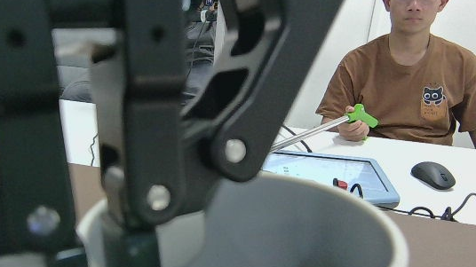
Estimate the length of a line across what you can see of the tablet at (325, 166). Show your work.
Physical size: about 27.5 cm
Edges: (279, 152), (395, 189)
Size in the image = sqrt((395 - 279)^2 + (189 - 152)^2) = 122 px
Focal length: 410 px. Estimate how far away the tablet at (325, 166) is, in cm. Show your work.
Distance from the camera = focal length * physical size / size in the image = 410 * 27.5 / 122 = 92.4 cm
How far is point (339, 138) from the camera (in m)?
1.249
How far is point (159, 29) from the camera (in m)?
0.083
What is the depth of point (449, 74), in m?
1.391
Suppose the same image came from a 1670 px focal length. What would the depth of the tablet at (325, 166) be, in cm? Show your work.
Distance from the camera = focal length * physical size / size in the image = 1670 * 27.5 / 122 = 376.4 cm
